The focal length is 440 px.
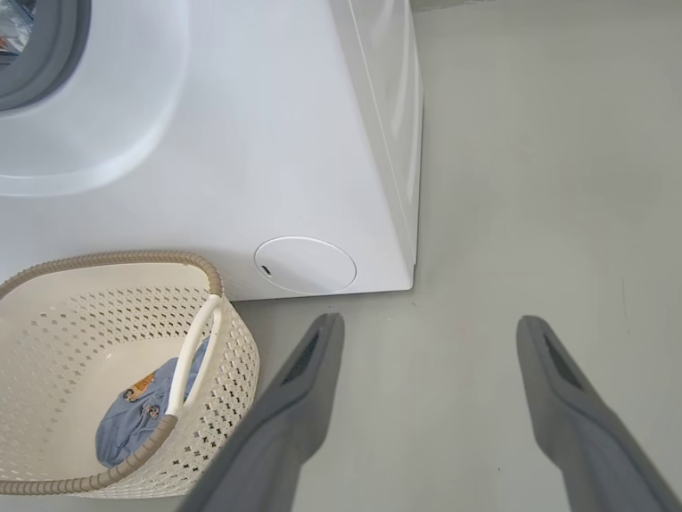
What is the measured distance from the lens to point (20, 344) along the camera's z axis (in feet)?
1.714

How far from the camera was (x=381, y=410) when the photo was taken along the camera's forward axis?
438 millimetres

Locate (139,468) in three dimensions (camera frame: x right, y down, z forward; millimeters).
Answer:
(-139, 149, 335)

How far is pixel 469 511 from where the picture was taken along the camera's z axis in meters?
0.361

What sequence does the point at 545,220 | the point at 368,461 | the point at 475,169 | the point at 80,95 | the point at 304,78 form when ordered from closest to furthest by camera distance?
the point at 304,78, the point at 80,95, the point at 368,461, the point at 545,220, the point at 475,169

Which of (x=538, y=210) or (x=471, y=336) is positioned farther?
(x=538, y=210)

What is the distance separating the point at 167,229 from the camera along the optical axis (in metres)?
0.454

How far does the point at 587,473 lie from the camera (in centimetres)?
6.2

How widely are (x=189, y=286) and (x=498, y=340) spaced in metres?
0.323

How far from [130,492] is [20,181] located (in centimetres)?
29.0

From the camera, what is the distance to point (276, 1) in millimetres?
261

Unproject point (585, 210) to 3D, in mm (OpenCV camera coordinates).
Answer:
(297, -55, 502)

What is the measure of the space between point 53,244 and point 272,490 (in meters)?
0.518

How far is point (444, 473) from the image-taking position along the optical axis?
386 mm

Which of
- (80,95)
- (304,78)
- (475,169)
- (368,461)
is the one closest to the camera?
(304,78)

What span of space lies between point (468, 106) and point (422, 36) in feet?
0.843

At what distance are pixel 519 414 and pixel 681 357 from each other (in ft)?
0.543

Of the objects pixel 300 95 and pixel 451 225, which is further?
pixel 451 225

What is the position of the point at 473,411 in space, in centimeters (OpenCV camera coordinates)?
(12.6, 14.9, 40.8)

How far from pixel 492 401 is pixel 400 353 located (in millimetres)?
107

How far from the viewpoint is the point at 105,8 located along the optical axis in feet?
0.985

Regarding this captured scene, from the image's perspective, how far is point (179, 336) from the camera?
1.848 feet

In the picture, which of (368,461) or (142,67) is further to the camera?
(368,461)
